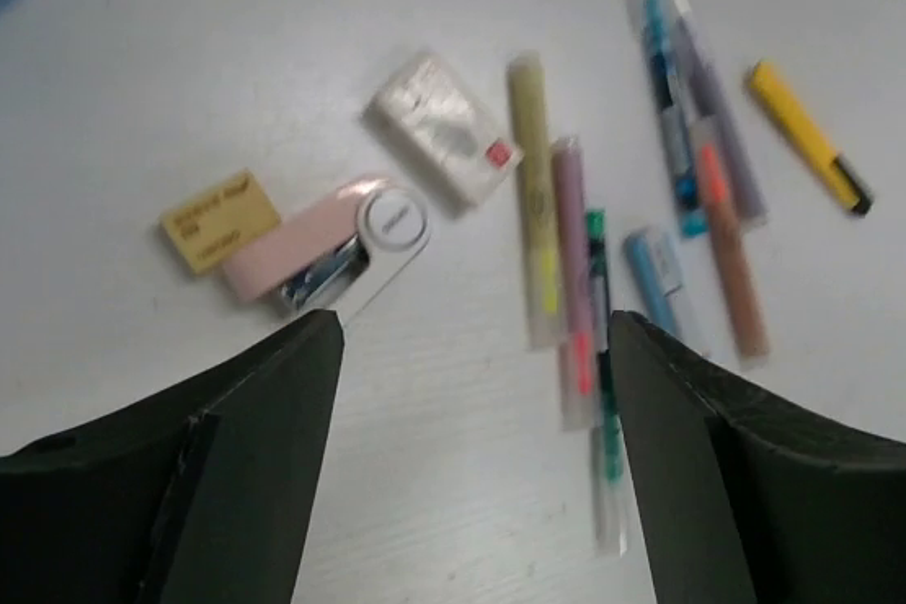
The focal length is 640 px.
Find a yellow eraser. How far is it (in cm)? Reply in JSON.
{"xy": [222, 219], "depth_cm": 20.7}
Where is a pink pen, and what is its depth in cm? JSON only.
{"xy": [567, 164], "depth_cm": 26.3}
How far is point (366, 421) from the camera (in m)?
0.23
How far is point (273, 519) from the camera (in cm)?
10.6
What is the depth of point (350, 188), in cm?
21.5
